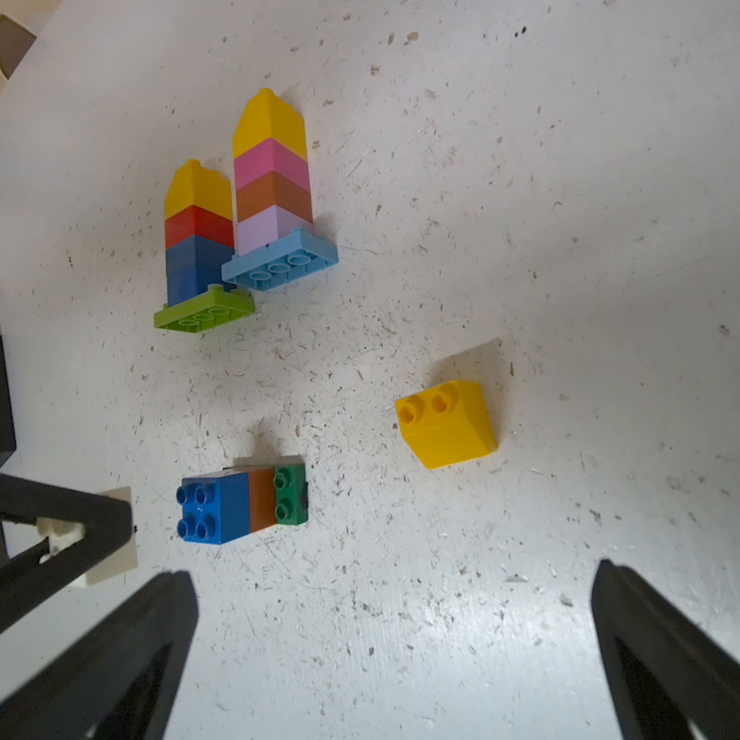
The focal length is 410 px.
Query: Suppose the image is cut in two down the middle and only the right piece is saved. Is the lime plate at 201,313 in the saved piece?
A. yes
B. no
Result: B
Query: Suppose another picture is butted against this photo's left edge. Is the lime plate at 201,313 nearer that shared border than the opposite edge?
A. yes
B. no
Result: A
